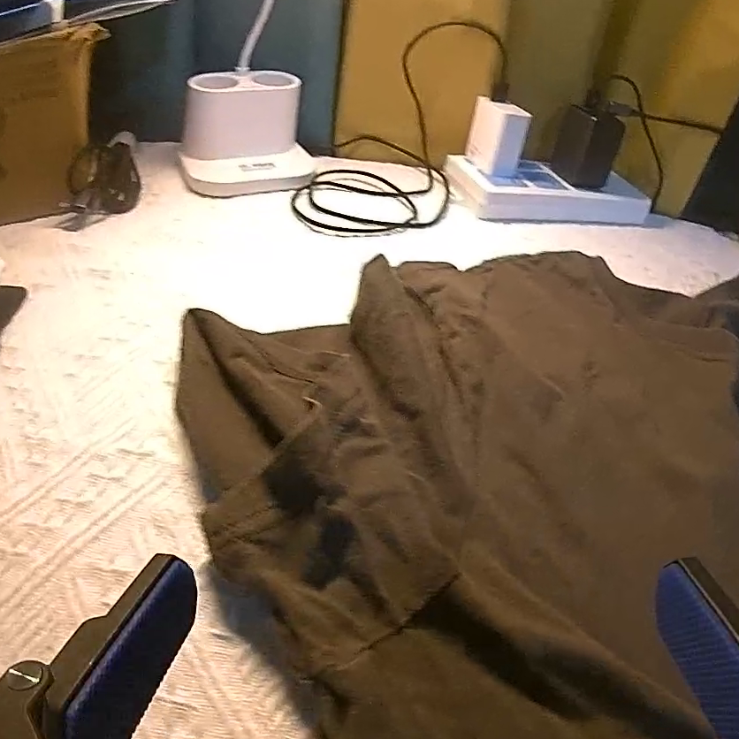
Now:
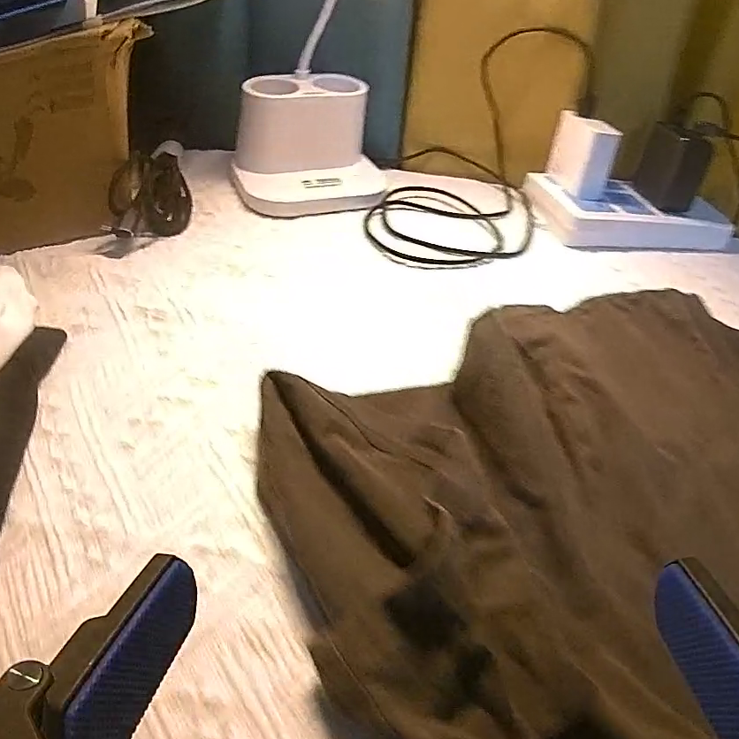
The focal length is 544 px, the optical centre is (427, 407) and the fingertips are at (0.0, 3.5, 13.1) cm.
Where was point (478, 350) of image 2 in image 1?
[369, 291]
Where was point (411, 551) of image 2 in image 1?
[295, 448]
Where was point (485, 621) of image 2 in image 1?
[357, 508]
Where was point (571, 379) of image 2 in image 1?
[459, 318]
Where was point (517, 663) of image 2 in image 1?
[385, 545]
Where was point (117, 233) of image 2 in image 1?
[74, 210]
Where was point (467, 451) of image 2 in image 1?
[351, 370]
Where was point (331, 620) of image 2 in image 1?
[220, 496]
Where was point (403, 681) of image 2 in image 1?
[276, 546]
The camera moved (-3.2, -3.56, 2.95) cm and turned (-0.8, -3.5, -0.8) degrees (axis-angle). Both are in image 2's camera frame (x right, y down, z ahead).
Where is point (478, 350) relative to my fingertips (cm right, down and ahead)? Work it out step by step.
In image 1: (369, 291)
Lens distortion: small
Without the rotation = (369, 291) rotated by (0.8, 3.5, 0.8) degrees = (404, 283)
Disparity in x = 404 − 478 = -74 px
Pixels from centre = 404 − 427 = -23 px
Depth = (focal length × move right − pixels from centre × move ahead) / disparity = (544 × (-3.2) − (-23) × 2.95) / (-74) = (-1740.8 − (-67.85)) / (-74) = -1672.95 / (-74) = 22.6 cm
Right of the camera = (x − centre x) × depth / focal length = (478 − 427) × 22.6 / 544 = 2.1 cm
Down from the camera = (y − centre y) × depth / focal length = (350 − 407) × 22.6 / 544 = -2.4 cm
Offset = (right, down, depth) − fingertips = (2.1, -2.4, 22.6) − (0.0, 3.5, 13.1) = (2.1, -5.9, 9.5) cm
Between the fingers? no
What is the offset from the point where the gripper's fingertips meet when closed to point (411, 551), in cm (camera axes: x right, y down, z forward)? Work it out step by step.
In image 1: (295, 448)
Lens distortion: small
Without the rotation = (295, 448) rotated by (0.8, 3.5, 0.8) degrees = (329, 438)
Disparity in y = 438 − 551 = -113 px
Pixels from centre = 438 − 407 = 31 px
Depth = (focal length × move down − pixels from centre × move ahead) / disparity = (544 × (-3.56) − 31 × 2.95) / (-113) = (-1936.64 − 91.45) / (-113) = -2028.09 / (-113) = 17.9 cm
Right of the camera ≈ -0.6 cm
Down from the camera ≈ 4.9 cm
Offset = (right, down, depth) − fingertips = (-0.6, 4.9, 17.9) − (0.0, 3.5, 13.1) = (-0.6, 1.4, 4.8) cm
Between the fingers? no
